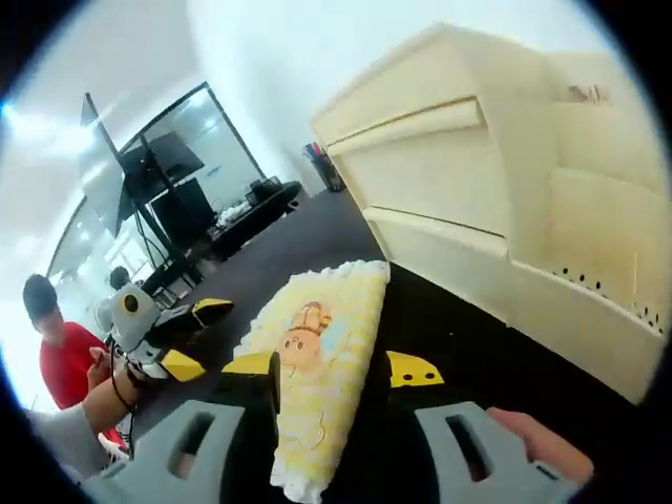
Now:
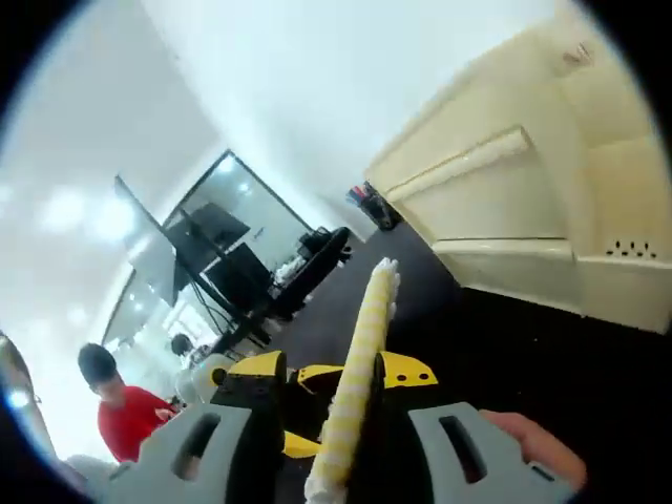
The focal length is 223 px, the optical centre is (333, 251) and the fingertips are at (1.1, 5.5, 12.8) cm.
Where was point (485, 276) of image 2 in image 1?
[413, 255]
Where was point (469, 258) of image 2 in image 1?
[399, 232]
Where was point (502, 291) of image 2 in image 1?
[429, 276]
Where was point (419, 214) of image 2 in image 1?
[355, 174]
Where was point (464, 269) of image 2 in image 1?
[392, 242]
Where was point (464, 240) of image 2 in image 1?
[397, 212]
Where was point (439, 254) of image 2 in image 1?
[369, 220]
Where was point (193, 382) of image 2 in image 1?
[110, 309]
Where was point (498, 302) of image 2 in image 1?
[423, 287]
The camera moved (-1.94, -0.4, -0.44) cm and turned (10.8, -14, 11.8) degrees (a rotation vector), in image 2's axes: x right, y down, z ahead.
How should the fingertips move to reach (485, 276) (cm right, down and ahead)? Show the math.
Match in image 1: (413, 255)
Lens distortion: too large to triangulate
Estimated depth ≈ 14.6 cm
Right of the camera ≈ 12.1 cm
Down from the camera ≈ 2.0 cm
From the fingertips = (right, down, depth) - fingertips = (12.1, 2.0, 14.6) - (1.1, 5.5, 12.8) = (11.0, -3.5, 1.8) cm
Would closing now pinch that exact spot? no
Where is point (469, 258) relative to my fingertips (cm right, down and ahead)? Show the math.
Match in image 1: (399, 232)
Lens distortion: too large to triangulate
Estimated depth ≈ 14.7 cm
Right of the camera ≈ 10.4 cm
Down from the camera ≈ 0.6 cm
From the fingertips = (right, down, depth) - fingertips = (10.4, 0.6, 14.7) - (1.1, 5.5, 12.8) = (9.3, -4.9, 1.9) cm
Would closing now pinch that exact spot? no
